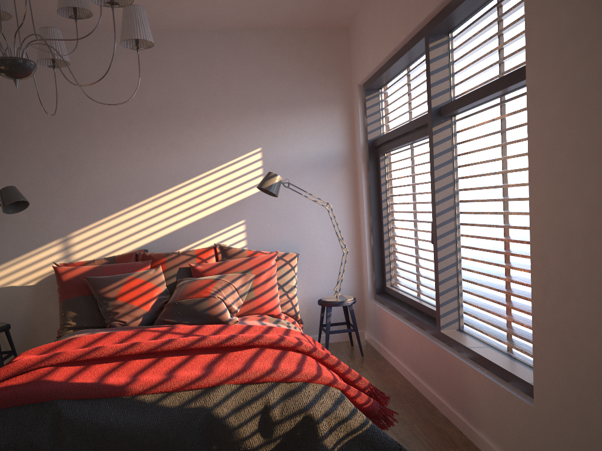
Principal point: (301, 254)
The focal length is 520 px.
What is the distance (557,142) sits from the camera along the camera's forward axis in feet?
6.23

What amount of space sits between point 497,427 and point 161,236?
324 centimetres

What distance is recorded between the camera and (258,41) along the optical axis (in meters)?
4.65

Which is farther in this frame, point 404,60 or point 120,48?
point 120,48

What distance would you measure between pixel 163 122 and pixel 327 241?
1.82 metres

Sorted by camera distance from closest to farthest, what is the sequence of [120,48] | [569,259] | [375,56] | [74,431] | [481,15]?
[569,259]
[74,431]
[481,15]
[375,56]
[120,48]

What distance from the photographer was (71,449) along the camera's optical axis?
241 centimetres

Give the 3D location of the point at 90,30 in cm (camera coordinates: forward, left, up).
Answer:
(441, 178, 190)

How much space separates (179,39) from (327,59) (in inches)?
52.3

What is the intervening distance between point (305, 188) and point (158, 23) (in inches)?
73.6

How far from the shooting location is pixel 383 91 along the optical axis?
4468 mm

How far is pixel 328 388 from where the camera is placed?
2.66 m

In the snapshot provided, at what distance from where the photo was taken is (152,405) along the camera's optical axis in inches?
99.8

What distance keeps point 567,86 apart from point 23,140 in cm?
425

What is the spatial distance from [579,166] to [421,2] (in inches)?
68.5

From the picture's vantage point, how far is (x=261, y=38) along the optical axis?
4651mm

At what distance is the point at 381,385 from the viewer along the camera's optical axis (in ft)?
12.2

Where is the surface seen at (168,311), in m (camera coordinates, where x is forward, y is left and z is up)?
(3.76, 0.96, -0.42)

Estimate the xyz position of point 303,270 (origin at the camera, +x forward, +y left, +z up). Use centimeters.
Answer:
(488, -2, -15)

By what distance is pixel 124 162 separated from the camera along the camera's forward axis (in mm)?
4585

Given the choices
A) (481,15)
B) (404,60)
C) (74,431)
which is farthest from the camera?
(404,60)

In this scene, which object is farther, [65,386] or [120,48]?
[120,48]

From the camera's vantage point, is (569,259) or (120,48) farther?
(120,48)
